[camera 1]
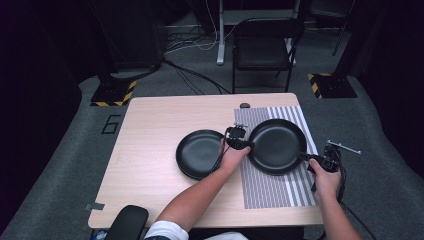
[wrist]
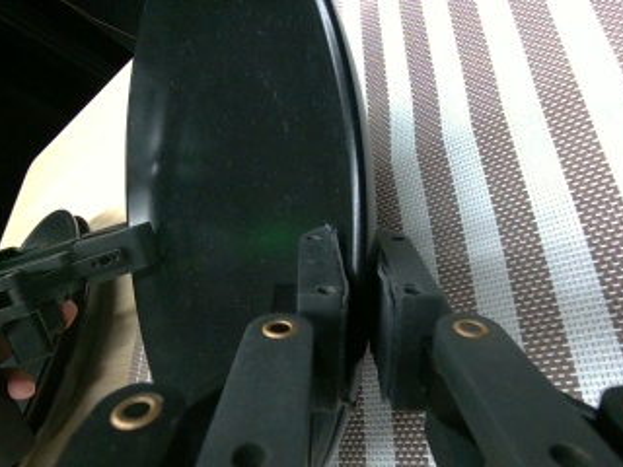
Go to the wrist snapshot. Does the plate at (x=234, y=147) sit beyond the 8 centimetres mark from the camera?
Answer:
yep
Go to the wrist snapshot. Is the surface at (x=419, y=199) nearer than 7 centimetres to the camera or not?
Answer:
nope
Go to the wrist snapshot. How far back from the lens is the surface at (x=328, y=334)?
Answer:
~7.7 centimetres
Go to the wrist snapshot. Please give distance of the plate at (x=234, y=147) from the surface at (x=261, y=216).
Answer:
~3.8 centimetres
